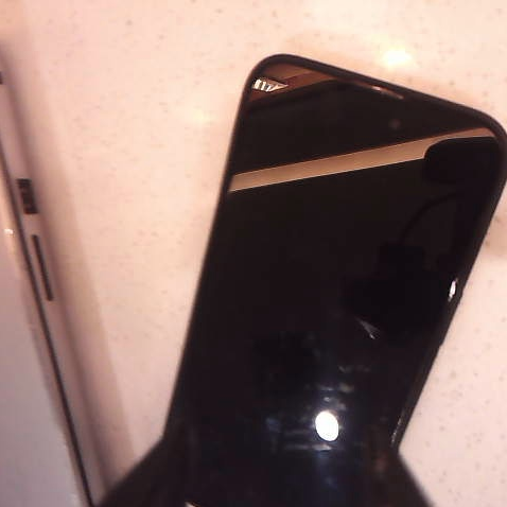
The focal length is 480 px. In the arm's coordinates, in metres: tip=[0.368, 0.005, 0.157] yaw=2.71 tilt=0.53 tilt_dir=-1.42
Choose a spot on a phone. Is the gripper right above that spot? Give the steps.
Phone: pixel (364, 182)
Going straight down, the gripper lands at: (359, 351)
Error right in the image ~ 0.001 m
Error up in the image ~ 0.052 m
Image right, in the arm's axes = (cos(yaw), sin(yaw)) = (cos(2.71), sin(2.71)) = (-0.908, 0.418)
Image up, in the arm's axes = (-sin(yaw), cos(yaw)) = (-0.418, -0.908)
Move = error right * image right + error up * image up = 0.001 * (-0.908, 0.418) + 0.052 * (-0.418, -0.908) = (-0.023, -0.047) m
Target = tip + move = (0.368, 0.005) + (-0.023, -0.047) = (0.345, -0.042) m
Length of the move = sqrt((-0.023)**2 + (-0.047)**2) = 0.052 m
Lined up (within 0.02 m)? 0.052 >= 0.02, so no
